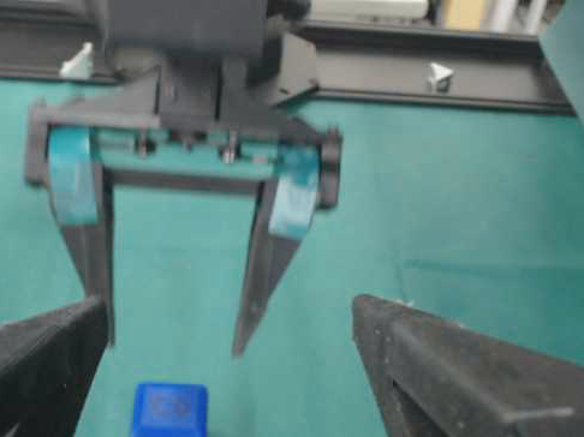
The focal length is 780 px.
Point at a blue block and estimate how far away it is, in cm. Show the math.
Position in the image: (170, 412)
Endpoints: (131, 430), (206, 433)
Size in the image = sqrt((206 - 131)**2 + (433 - 430)**2) = 75 px
True size ~ 3.8 cm
Distance = focal length * true size / size in the image = 780 * 3.8 / 75 = 39.5 cm
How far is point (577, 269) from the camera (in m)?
0.602
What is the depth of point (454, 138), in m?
0.728
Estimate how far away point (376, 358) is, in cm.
14.2
